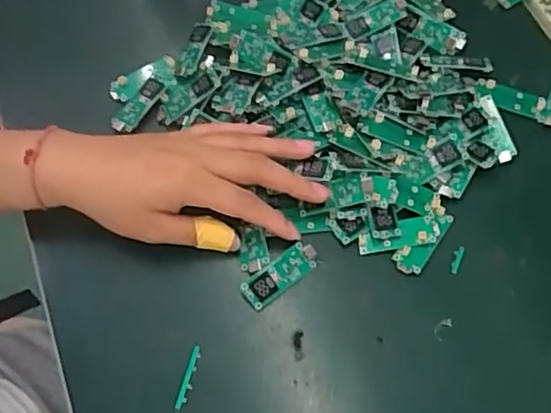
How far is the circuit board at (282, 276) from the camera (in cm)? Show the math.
Edge pixels: (246, 300), (313, 247)
Actual size ≈ 5.3 cm
Size in the image = √((313 - 246)² + (300 - 247)²) = 85 px
Focal length ≈ 610 px
Depth = focal length · actual size / size in the image = 610 · 5.3 / 85 = 38.0 cm
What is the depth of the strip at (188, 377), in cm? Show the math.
Edge pixels: (199, 345), (178, 410)
Actual size ≈ 4.0 cm
Size in the image = √((199 - 178)² + (410 - 345)²) = 68 px
Depth = focal length · actual size / size in the image = 610 · 4.0 / 68 = 35.9 cm
